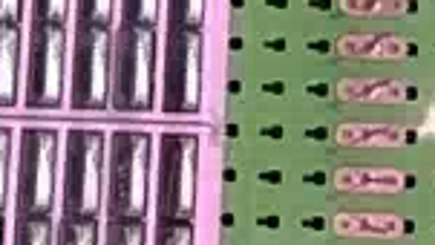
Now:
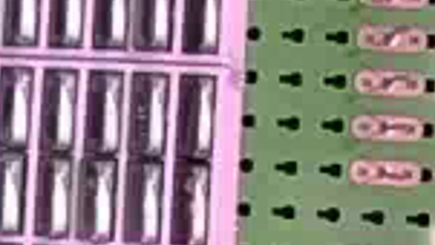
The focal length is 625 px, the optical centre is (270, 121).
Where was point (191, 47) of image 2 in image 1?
[172, 106]
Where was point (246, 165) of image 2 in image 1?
[227, 220]
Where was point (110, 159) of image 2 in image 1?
[90, 222]
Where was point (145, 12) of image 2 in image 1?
[125, 72]
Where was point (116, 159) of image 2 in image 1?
[96, 221]
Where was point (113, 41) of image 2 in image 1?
[93, 101]
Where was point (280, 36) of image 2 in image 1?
[261, 88]
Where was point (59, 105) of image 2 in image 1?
[37, 168]
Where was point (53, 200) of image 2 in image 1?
out of view
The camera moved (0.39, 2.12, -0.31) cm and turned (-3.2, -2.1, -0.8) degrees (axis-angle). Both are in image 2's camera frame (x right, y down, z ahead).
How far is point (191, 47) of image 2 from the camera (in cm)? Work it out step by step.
In image 1: (172, 106)
Lens distortion: small
With the camera's turn undone = (172, 106) rotated by (3.2, 2.1, 0.8) degrees = (196, 70)
Parallax in y = 70 - 47 = 23 px
Pixels from centre = 70 - 121 = -51 px
Depth = (focal length * move down - pixels from centre * move ahead) / parallax = (625 * 2.12 - (-51) * (-0.31)) / 23 = (1325 - 15.81) / 23 = 1309.19 / 23 = 56.9 cm
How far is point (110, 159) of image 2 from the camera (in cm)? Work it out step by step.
In image 1: (90, 222)
Lens distortion: small
With the camera's turn undone = (90, 222) rotated by (3.2, 2.1, 0.8) degrees = (115, 183)
Parallax in y = 183 - 159 = 24 px
Pixels from centre = 183 - 121 = 62 px
Depth = (focal length * move down - pixels from centre * move ahead) / parallax = (625 * 2.12 - 62 * (-0.31)) / 24 = (1325 - (-19.22)) / 24 = 1344.22 / 24 = 56.0 cm
